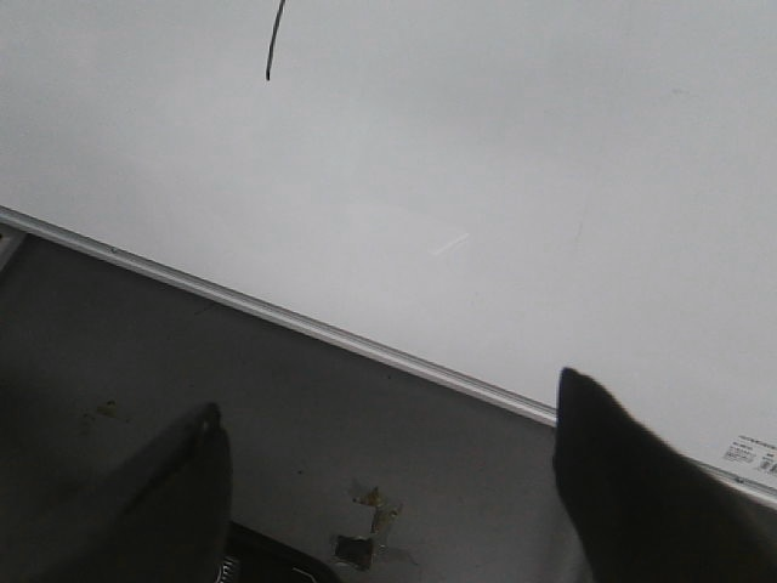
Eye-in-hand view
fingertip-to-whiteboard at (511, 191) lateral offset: Right by 75 mm.
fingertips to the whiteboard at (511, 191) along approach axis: 274 mm.
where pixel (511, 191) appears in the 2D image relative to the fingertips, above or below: Above.
